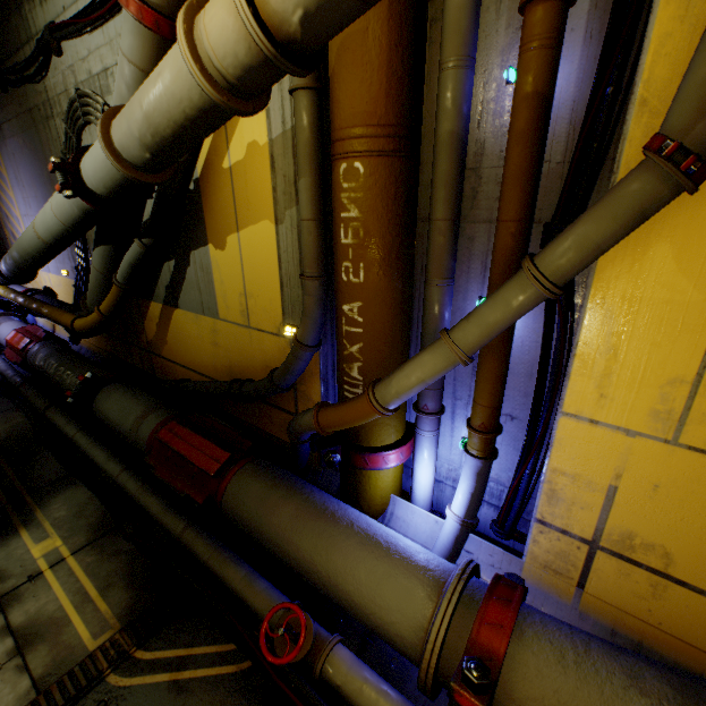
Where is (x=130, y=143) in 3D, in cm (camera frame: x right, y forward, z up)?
(-181, 296, 170)

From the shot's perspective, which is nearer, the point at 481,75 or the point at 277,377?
the point at 481,75

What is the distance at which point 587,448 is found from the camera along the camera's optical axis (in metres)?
2.68

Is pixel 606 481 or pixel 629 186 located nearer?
pixel 629 186

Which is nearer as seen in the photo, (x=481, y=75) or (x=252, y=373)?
(x=481, y=75)

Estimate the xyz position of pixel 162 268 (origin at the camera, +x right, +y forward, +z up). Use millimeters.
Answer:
(-2966, 5664, 1322)

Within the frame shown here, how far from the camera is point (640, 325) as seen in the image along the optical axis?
228 cm

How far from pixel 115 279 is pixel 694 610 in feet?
22.6

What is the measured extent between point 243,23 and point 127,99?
251 cm

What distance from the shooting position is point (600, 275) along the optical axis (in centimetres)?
233

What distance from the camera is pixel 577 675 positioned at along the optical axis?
2.12 meters

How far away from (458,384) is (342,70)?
9.30ft

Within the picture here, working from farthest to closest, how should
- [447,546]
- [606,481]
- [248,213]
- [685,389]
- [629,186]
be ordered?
[248,213] > [447,546] > [606,481] > [685,389] > [629,186]

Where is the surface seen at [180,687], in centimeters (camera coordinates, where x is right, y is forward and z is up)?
(-133, 277, -257)

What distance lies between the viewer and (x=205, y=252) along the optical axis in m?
4.85

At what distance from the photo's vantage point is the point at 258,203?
398 centimetres

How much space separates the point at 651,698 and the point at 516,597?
0.76 m

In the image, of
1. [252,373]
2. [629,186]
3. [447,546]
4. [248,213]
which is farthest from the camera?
[252,373]

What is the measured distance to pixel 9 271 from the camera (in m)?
6.68

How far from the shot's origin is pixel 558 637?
2.32 m

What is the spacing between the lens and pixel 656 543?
259cm

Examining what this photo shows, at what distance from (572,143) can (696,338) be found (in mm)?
1533

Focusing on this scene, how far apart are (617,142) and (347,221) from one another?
6.35 feet
